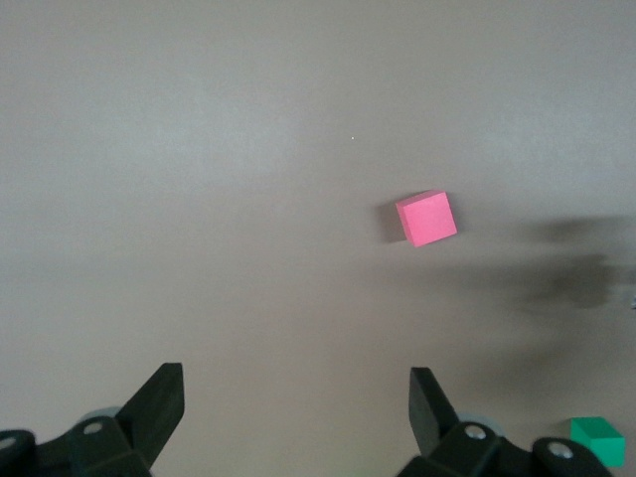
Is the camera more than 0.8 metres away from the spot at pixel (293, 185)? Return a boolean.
False
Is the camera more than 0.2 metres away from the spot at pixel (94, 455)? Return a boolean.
False
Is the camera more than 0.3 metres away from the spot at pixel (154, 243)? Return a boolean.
True
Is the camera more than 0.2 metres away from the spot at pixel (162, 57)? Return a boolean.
True
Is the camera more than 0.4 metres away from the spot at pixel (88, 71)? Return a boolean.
True
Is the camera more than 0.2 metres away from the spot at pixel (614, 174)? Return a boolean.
True
